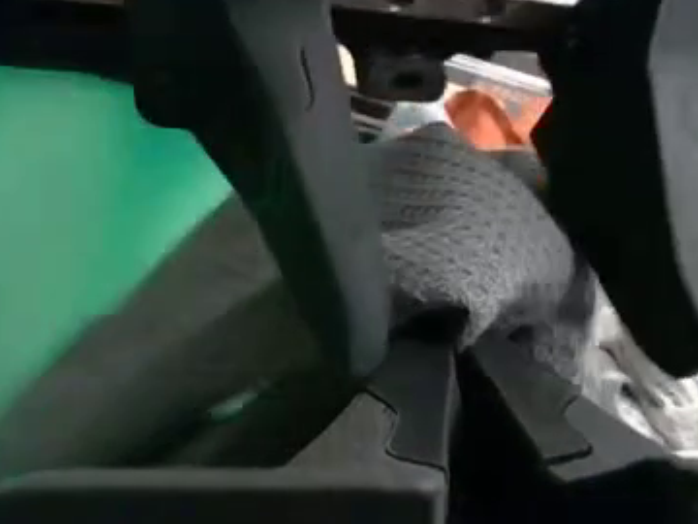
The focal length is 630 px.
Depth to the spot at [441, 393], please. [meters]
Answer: Maybe 0.076 meters.
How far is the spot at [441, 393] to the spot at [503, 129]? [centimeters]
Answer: It comes to 45.3 centimeters.
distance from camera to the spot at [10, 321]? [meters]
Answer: The spot at [10, 321] sits about 0.314 meters away.
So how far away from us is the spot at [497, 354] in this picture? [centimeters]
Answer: 8.8 centimeters or so.
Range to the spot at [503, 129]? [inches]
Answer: That's 19.6 inches.
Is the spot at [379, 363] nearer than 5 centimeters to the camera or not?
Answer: Nope
